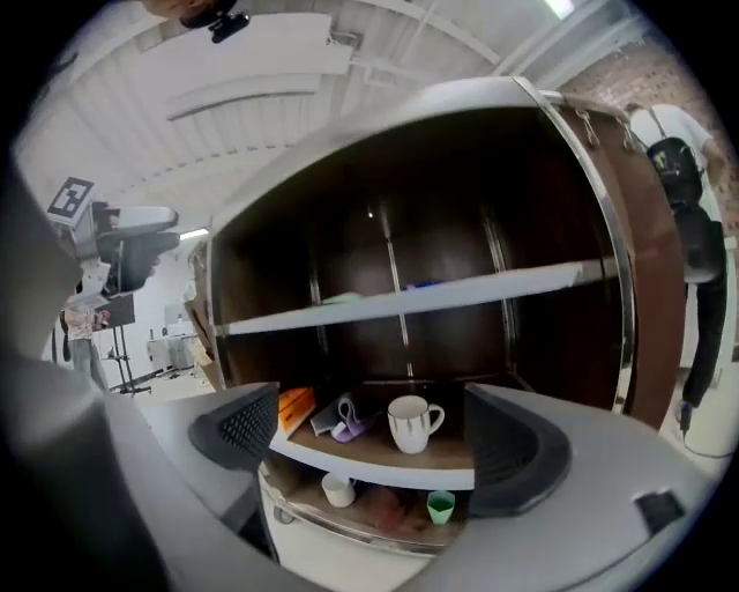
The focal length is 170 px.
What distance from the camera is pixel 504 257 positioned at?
18.78 inches

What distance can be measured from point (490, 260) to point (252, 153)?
8.974 feet

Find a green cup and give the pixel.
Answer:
(439, 505)

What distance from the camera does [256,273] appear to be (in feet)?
1.584

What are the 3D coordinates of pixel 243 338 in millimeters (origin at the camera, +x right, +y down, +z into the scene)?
(-355, 112, 400)

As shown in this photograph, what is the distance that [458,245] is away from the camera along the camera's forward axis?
0.541 m

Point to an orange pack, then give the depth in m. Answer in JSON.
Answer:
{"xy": [297, 408], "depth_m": 0.398}

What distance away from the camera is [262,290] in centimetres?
49.6

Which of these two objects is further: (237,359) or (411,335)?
(411,335)

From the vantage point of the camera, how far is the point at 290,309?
0.607m

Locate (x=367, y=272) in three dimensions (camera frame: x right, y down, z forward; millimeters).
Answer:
(-25, -94, 662)

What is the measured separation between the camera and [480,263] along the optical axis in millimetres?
518

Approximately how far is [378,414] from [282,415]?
24.4 centimetres

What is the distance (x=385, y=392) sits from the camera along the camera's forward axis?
21.80 inches

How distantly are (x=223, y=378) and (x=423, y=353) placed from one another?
61.4 centimetres

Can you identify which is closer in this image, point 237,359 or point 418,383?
point 237,359

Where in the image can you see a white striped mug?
(415, 422)

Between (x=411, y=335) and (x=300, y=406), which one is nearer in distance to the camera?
(x=300, y=406)

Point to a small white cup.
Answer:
[337, 489]

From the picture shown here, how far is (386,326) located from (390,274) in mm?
196

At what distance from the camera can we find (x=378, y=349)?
2.174 feet
